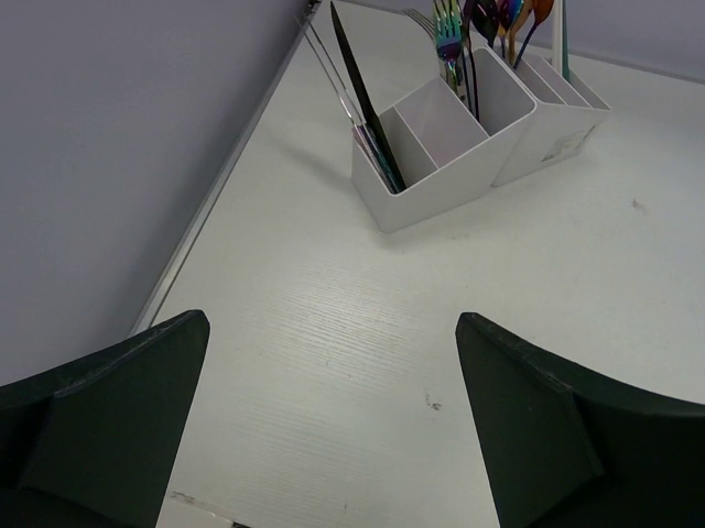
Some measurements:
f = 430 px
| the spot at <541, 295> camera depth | 17.9 in |
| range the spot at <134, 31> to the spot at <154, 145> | 4.2 in |
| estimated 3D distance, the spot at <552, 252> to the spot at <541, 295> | 2.3 in |
